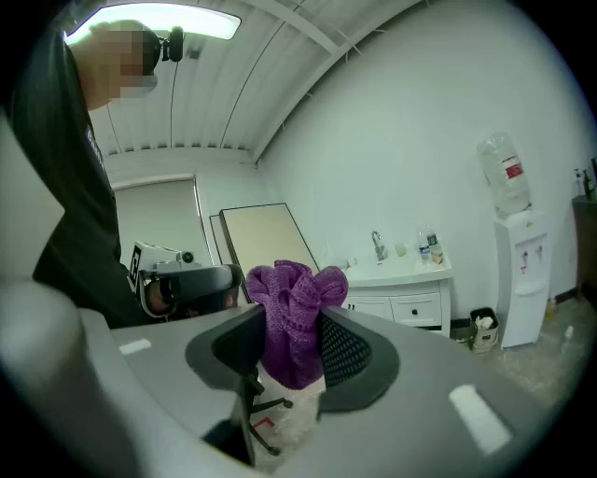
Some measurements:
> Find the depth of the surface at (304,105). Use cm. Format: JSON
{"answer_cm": 141.4}
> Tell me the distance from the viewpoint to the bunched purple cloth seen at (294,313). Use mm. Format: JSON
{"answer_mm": 92}
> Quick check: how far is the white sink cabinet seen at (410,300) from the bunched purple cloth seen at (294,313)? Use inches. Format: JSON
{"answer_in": 35.3}
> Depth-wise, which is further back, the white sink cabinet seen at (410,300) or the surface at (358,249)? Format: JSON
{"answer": "surface at (358,249)"}
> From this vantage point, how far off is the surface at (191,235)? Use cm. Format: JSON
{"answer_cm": 161.9}
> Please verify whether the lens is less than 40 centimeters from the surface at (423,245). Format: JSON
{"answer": false}
